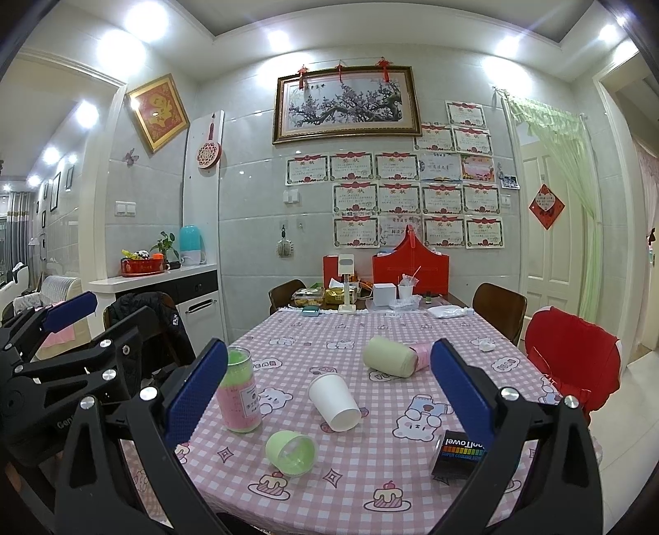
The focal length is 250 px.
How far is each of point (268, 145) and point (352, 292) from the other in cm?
116.3

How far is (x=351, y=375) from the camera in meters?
0.535

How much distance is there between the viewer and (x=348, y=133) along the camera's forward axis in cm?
144.4

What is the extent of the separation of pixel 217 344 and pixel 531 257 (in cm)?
271.2

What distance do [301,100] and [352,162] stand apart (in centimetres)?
60.5

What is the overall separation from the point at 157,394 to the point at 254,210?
66.19 inches

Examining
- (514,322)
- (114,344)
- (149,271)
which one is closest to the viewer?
(114,344)

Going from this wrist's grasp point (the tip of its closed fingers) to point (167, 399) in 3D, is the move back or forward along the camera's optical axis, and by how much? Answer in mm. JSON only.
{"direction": "back", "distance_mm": 63}

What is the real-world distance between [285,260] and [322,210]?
15.49 inches

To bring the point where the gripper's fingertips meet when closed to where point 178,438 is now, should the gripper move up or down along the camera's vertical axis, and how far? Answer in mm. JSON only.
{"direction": "down", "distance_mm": 22}

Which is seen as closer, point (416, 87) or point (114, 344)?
point (114, 344)

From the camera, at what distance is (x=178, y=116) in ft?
4.842

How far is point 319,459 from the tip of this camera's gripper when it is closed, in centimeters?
28.0

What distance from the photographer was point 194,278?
4.830ft

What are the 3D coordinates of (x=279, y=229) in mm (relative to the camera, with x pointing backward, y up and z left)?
(-1611, 258, 314)

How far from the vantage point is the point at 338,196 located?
151.7 centimetres

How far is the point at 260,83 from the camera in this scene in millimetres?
1524

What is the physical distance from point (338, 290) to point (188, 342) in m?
0.799

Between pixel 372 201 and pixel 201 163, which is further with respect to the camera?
pixel 201 163

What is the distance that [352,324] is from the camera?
2.915 ft

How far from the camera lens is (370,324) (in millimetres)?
873

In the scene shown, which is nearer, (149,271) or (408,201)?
(149,271)

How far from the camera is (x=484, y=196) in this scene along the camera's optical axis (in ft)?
4.388

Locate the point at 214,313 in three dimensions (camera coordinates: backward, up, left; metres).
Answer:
(-1.650, -0.315, 0.798)

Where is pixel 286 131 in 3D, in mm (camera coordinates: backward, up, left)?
(-1517, 923, 277)

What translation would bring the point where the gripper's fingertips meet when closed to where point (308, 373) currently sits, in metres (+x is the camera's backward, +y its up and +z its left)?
(-0.418, -0.202, 0.046)

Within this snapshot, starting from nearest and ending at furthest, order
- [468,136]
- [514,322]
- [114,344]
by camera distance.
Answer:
[114,344]
[514,322]
[468,136]
